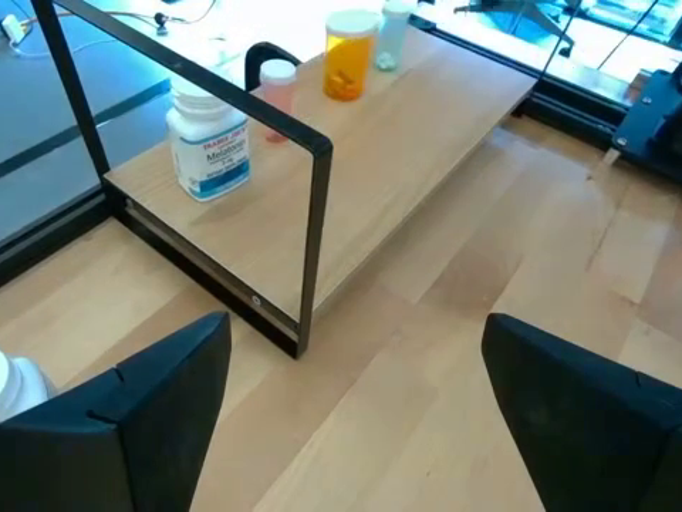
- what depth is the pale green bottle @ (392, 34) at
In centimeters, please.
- I'd estimate 45.6 centimeters.
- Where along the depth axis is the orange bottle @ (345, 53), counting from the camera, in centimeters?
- About 40.7 centimeters from the camera.
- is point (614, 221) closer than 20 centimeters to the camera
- no
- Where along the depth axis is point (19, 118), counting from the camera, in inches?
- Roughly 64.9 inches.
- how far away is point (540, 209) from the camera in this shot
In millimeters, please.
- Depth: 443 millimeters.
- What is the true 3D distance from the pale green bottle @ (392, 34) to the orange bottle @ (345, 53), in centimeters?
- It's about 7.8 centimeters.
